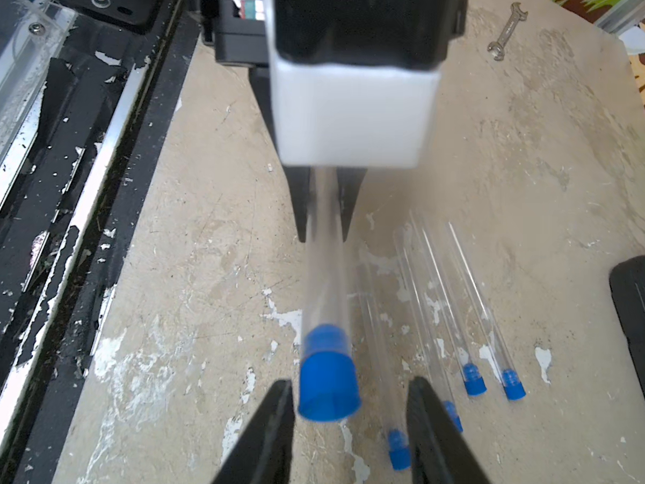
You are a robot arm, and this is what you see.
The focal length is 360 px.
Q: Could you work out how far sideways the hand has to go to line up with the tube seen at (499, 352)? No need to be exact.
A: right by 14 cm
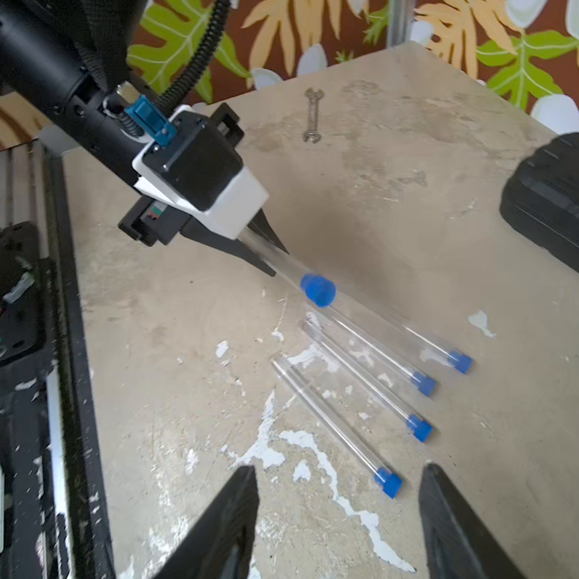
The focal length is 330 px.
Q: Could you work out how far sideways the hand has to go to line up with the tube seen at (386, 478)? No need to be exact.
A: right by 4 cm
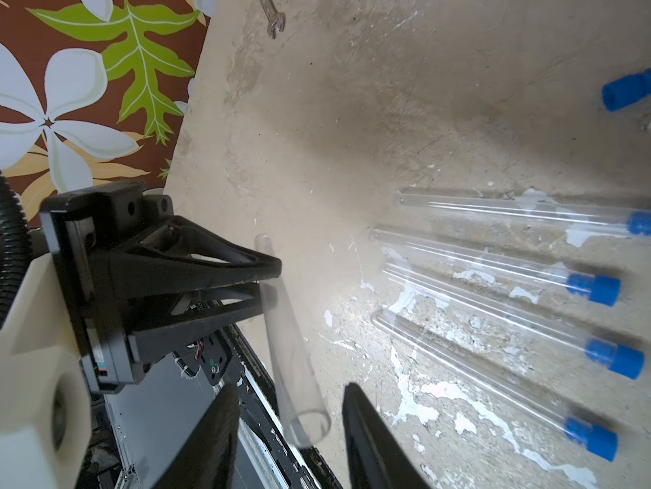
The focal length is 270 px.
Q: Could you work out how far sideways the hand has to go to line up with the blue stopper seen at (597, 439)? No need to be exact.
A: right by 19 cm
